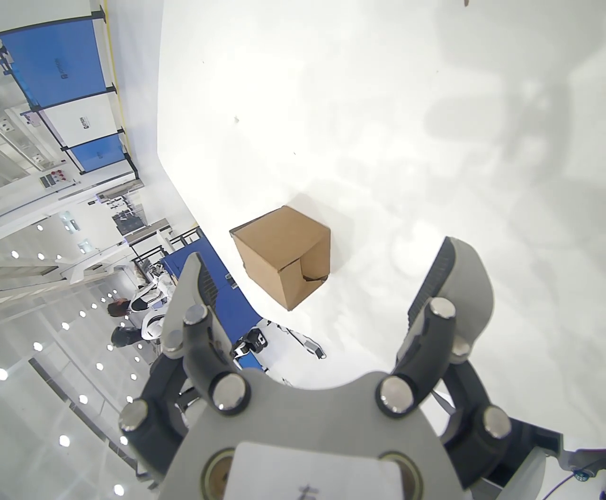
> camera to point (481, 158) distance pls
133mm.
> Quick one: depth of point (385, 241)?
215mm.
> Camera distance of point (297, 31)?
169mm.
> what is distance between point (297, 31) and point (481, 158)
164mm.
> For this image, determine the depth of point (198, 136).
387mm.
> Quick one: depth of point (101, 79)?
3010mm.
